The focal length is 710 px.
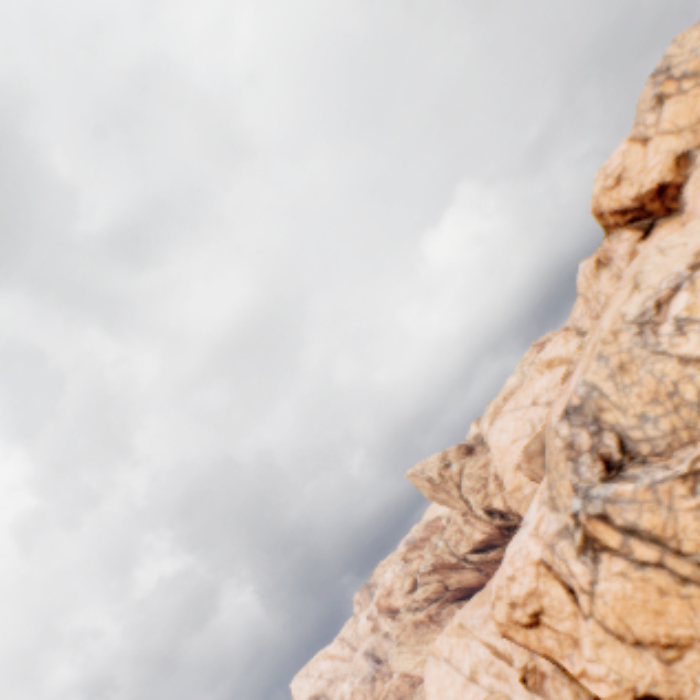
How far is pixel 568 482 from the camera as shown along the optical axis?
30.6 metres

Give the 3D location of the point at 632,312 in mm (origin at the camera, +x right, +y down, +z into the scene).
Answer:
(10766, -970, 29635)

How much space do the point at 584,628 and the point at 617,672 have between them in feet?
6.98

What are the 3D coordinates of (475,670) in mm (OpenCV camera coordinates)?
(9760, 25011, 52249)

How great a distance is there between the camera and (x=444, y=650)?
5573 cm

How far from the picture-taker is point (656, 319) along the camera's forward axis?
2873 centimetres

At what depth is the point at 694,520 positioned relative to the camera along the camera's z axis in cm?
2609

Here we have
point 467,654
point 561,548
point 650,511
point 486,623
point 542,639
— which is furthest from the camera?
point 467,654

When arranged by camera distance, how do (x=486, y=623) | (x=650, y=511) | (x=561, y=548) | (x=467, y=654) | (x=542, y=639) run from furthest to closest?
(x=467, y=654), (x=486, y=623), (x=542, y=639), (x=561, y=548), (x=650, y=511)

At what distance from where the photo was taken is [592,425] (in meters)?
30.5

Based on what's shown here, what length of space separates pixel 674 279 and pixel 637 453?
667cm

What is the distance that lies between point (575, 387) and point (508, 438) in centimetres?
2846

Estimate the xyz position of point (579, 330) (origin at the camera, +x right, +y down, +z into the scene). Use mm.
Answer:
(17362, -641, 58145)

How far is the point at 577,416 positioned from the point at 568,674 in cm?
1424

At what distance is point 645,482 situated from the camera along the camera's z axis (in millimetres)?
27339

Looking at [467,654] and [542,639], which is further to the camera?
[467,654]

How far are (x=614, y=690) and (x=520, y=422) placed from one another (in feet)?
102

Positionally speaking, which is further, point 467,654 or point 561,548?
point 467,654

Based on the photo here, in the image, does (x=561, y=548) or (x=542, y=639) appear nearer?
(x=561, y=548)

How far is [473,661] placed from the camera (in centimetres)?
5260

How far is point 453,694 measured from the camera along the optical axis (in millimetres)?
53696

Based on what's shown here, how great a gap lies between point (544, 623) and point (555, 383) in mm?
28075

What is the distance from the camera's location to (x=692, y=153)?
4751cm
